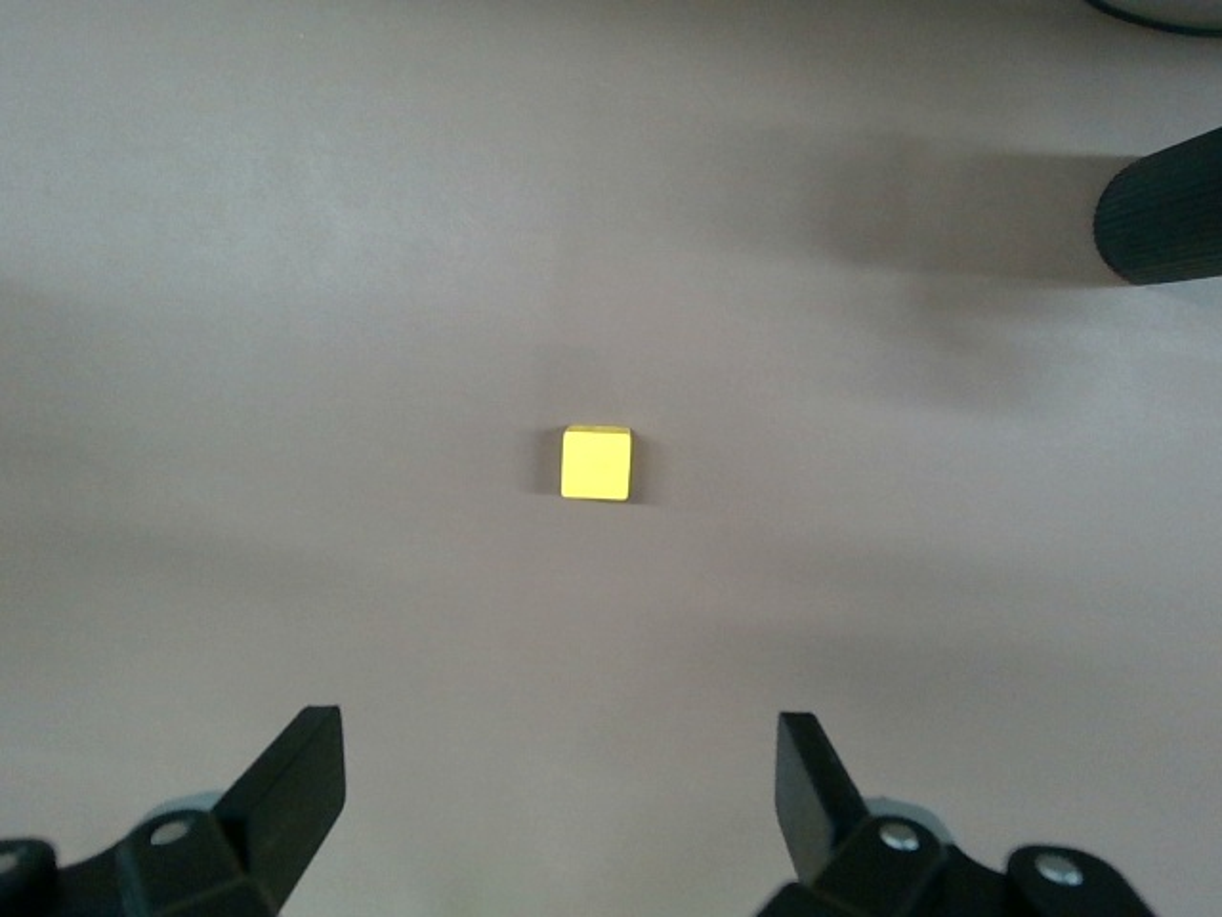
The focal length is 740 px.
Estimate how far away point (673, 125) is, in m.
0.557
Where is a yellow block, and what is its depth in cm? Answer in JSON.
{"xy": [596, 463], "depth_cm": 54.3}
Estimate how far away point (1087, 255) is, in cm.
56.7
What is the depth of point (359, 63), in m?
0.553
